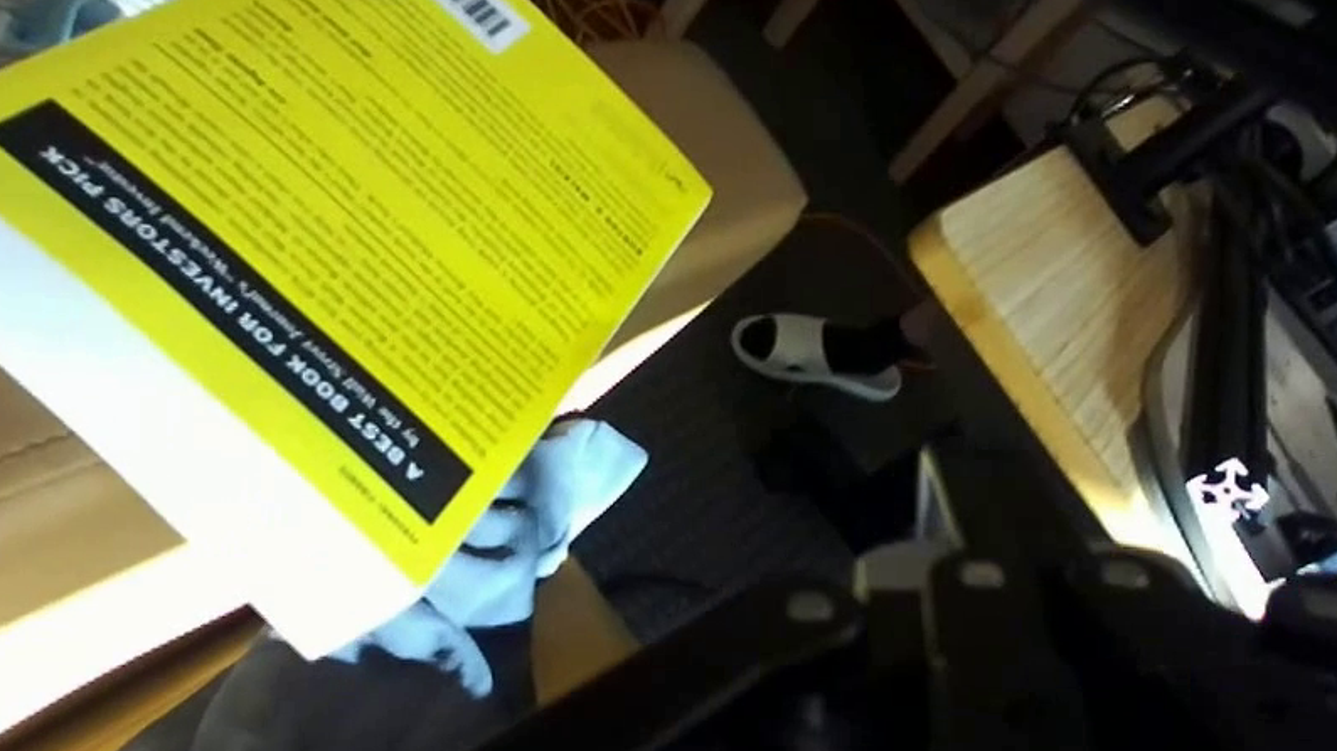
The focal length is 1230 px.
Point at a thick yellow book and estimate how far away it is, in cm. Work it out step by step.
Pixel: (339, 239)
Opposite edges: (95, 30), (536, 437)
Size in pixels = √((536 − 95)² + (437 − 30)²) = 600 px
True size ≈ 13.7 cm
Distance from the camera = focal length × true size ÷ size in pixels = 1230 × 13.7 ÷ 600 = 28.1 cm
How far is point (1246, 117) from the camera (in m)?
0.760
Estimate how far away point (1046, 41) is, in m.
2.334
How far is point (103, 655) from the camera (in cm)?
43.5
